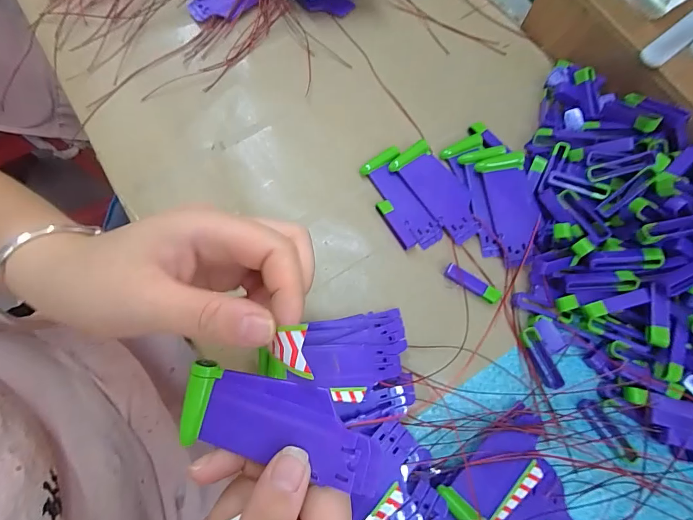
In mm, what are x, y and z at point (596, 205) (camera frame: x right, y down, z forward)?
(193, -42, 286)

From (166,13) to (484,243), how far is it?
14.65 inches

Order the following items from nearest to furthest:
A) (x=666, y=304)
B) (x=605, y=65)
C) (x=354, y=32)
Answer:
(x=666, y=304) → (x=605, y=65) → (x=354, y=32)

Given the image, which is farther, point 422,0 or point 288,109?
point 422,0

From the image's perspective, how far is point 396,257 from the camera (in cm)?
30.5

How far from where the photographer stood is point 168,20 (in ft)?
1.188

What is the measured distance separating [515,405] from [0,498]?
0.301 meters

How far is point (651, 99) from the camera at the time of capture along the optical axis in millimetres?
297

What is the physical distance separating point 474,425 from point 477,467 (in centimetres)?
2.6

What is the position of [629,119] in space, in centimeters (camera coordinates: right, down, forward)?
(22.8, -11.3, 29.8)

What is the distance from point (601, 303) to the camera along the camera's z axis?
0.263 m

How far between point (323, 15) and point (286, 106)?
0.360 ft

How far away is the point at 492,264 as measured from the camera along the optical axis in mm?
303

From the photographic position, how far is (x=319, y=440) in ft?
0.505

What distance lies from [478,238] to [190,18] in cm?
34.6

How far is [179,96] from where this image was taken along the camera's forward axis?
0.345 metres

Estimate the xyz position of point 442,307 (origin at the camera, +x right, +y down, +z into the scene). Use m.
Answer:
(0.076, 0.037, 0.292)

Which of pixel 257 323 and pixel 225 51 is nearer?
pixel 257 323

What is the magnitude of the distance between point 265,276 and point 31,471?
0.569 feet

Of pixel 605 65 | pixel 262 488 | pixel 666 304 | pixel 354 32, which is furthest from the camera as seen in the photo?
pixel 354 32

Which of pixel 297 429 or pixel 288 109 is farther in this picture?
pixel 288 109

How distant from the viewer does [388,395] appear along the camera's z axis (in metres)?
0.252

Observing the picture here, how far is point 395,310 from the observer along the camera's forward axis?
0.950ft
